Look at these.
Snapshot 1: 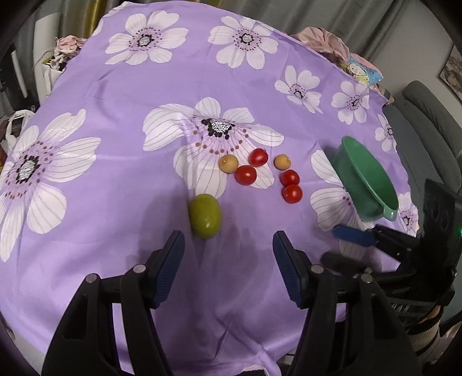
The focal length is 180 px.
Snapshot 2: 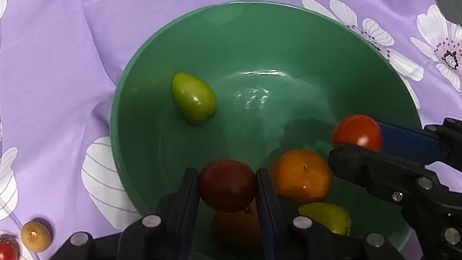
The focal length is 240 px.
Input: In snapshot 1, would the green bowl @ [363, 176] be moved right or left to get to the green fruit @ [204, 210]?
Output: left
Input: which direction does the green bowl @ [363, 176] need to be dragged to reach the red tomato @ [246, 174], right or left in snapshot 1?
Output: left
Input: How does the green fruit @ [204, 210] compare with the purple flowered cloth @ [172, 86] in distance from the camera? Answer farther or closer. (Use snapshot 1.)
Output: closer
